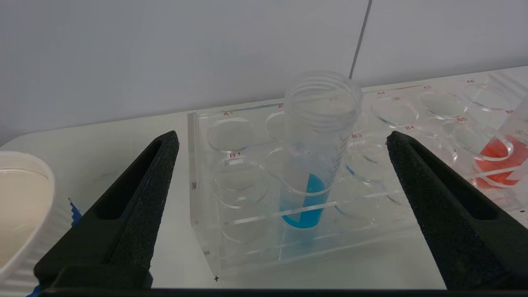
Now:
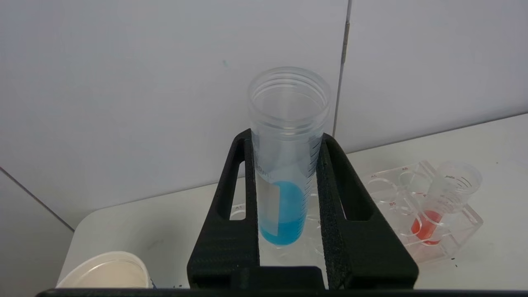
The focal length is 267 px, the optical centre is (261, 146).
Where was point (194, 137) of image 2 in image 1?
[164, 28]
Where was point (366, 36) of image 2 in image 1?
out of view
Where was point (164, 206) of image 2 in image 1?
[121, 136]
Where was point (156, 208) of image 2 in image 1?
[110, 137]
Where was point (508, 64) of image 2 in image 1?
out of view
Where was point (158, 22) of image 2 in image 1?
out of view
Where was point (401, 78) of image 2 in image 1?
out of view
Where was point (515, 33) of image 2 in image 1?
out of view
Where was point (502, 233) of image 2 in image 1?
out of view
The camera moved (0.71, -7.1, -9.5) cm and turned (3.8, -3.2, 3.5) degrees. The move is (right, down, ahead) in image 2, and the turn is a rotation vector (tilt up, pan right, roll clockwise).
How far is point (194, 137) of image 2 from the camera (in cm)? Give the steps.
Same point in image 1: (164, 28)
Lens distortion: small
Without the rotation = (164, 28) rotated by (-3.8, 3.2, -3.5) degrees = (177, 56)
Parallax in y = 56 - 137 = -81 px
Pixels from centre = 56 - 146 = -90 px
Depth = (focal length * move down - pixels from centre * move ahead) / parallax = (267 * (-7.1) - (-90) * (-9.5)) / (-81) = (-1895.7 - 855) / (-81) = -2750.7 / (-81) = 34.0 cm
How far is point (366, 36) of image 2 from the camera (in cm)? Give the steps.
Same point in image 1: out of view, so can't triangulate
Depth: about 29.7 cm
